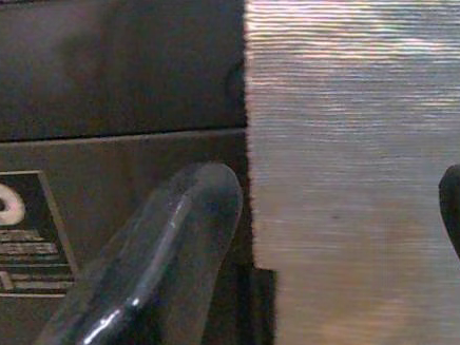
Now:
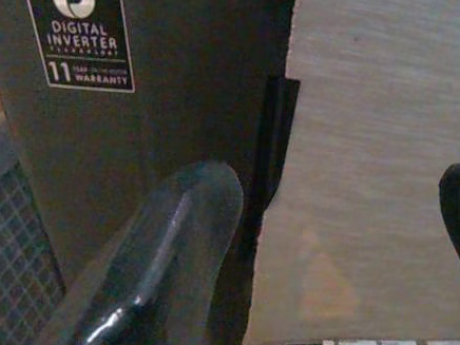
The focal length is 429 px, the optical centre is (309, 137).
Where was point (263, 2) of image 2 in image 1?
hidden
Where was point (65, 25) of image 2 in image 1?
out of view
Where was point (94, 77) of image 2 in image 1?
[36, 284]
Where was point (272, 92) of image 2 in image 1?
[245, 284]
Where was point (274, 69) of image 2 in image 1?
[243, 258]
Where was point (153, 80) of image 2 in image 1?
hidden
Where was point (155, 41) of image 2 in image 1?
[97, 242]
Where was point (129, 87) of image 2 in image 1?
hidden
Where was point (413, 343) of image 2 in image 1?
out of view
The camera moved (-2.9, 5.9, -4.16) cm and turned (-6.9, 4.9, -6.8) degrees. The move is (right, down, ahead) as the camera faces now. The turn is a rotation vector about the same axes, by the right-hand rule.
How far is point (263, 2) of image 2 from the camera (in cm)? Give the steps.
In image 1: hidden, so can't triangulate
Estimated depth ≈ 20.3 cm
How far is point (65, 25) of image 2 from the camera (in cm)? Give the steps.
In image 1: out of view, so can't triangulate
Estimated depth ≈ 21.3 cm
